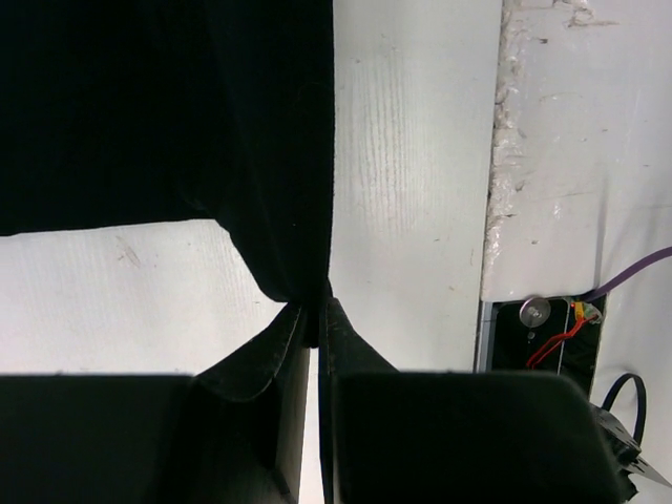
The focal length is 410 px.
The camera is separated from the surface at (x=469, y=50) by 30.0 cm.
The direct distance between the surface at (x=305, y=324) and the surface at (x=344, y=363) works out to 4.8 cm.
Along the camera's viewing axis, the surface at (x=93, y=68) is 26.7 cm out.
The surface at (x=15, y=290) has a depth from the camera of 31.6 cm.
